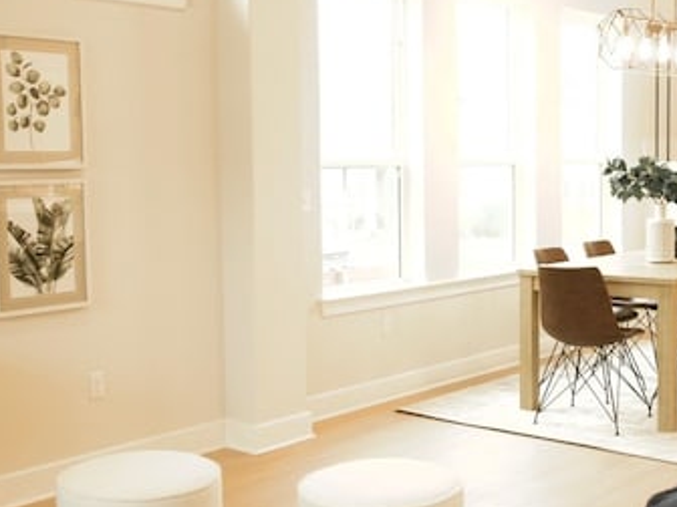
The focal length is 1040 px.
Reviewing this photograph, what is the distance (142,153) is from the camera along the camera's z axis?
15.9ft

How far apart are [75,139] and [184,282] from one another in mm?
899

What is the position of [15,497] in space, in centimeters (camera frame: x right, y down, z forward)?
(-134, 102, 441)

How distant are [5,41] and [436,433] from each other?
9.11 ft

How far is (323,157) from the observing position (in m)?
5.92

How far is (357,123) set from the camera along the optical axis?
6156 millimetres

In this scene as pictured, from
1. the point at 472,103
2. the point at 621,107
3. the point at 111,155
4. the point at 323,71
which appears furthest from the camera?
the point at 621,107

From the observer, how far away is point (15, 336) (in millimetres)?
4418

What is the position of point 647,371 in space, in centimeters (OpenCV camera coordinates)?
(203, 78, 671)

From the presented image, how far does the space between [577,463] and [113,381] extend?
2162 mm

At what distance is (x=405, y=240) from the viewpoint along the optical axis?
648 centimetres

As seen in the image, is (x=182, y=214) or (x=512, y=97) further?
(x=512, y=97)

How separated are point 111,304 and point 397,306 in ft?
6.46

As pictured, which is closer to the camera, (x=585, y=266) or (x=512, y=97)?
(x=585, y=266)

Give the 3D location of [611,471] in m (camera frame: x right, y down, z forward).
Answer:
(1.23, 0.99, 4.62)

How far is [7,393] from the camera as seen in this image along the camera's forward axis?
14.4ft

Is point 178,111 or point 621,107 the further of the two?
point 621,107

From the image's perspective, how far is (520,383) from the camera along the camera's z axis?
5.80 m

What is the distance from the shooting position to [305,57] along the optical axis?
5.59 metres

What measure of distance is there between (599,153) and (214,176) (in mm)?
4264

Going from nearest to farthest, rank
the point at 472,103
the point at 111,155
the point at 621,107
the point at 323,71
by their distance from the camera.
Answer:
1. the point at 111,155
2. the point at 323,71
3. the point at 472,103
4. the point at 621,107

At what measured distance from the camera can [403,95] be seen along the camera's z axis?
6393 mm

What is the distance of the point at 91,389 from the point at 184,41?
168 cm
